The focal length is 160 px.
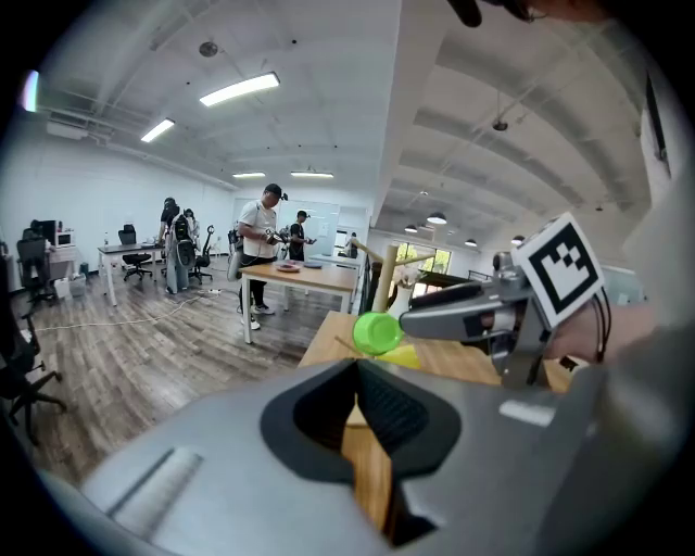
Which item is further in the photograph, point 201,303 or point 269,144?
point 269,144

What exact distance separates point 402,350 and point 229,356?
5.206 feet

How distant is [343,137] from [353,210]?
224.7 cm

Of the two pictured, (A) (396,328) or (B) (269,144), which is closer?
(A) (396,328)

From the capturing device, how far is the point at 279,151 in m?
3.886

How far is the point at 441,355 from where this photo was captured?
21.17 inches

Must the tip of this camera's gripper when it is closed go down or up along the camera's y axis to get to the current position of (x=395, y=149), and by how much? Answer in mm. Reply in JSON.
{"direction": "up", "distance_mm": 1379}

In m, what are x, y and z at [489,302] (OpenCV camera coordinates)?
(0.118, 0.022, 0.116)

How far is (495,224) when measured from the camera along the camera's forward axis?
506.1 cm

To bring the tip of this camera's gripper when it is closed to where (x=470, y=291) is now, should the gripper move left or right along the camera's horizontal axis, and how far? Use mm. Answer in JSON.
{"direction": "right", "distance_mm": 139}

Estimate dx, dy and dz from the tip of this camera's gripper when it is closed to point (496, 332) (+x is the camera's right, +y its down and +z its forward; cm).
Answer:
(12.1, -0.4, 0.4)

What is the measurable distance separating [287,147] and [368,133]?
93.94 inches

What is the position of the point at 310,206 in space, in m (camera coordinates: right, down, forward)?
(-1.370, -2.315, 5.049)

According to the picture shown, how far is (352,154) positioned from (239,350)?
4.843 m

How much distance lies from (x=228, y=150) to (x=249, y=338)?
18.640ft

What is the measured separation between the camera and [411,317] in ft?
0.516

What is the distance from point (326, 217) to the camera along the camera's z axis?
16.622 feet

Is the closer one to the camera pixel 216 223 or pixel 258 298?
pixel 258 298

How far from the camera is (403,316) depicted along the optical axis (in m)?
0.164

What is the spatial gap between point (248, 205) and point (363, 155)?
3687mm

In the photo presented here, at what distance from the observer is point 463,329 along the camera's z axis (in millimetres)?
126

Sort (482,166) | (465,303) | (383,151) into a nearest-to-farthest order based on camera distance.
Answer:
1. (465,303)
2. (383,151)
3. (482,166)

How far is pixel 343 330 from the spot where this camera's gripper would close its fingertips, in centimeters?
54.8

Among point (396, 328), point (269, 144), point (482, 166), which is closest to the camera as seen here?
point (396, 328)

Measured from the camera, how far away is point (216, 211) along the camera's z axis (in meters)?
4.302

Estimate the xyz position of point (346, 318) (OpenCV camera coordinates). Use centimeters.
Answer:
(-2.3, 19.1, 74.2)

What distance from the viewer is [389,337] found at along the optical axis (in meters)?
0.191
